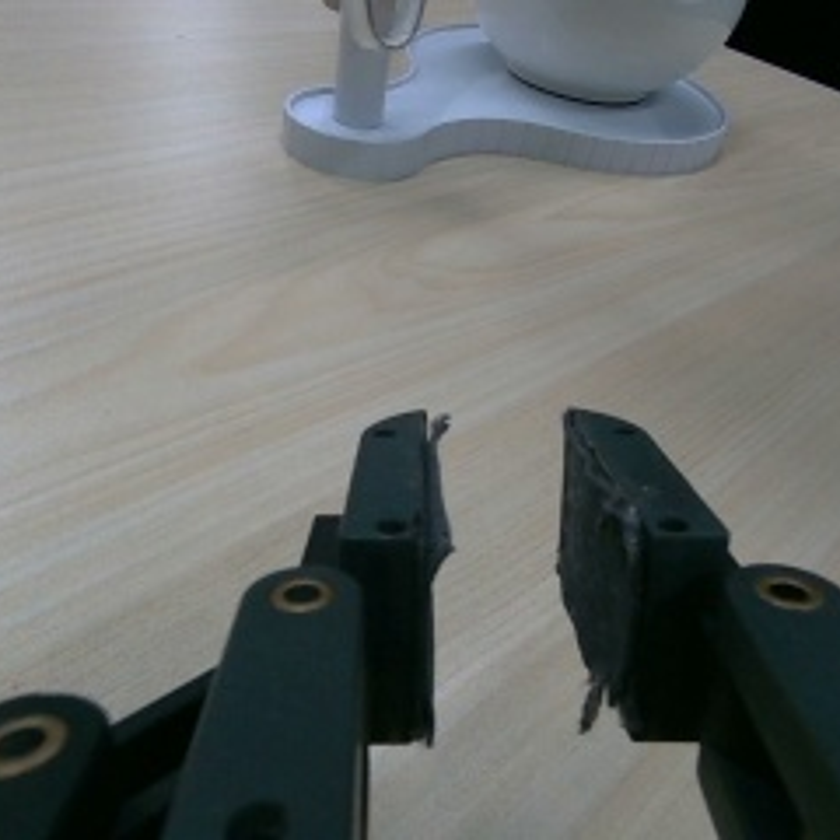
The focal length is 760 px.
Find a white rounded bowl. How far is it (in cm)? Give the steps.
Position in the image: (607, 40)
Edges: (498, 52), (719, 52)
Size in the image = 719 − 498 = 221 px
Physical size ≈ 10.2 cm
Distance from the camera = focal length × physical size ÷ size in the image = 760 × 10.2 ÷ 221 = 35.1 cm
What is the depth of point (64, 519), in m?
0.152
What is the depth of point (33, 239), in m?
0.223
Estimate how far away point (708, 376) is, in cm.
23.3
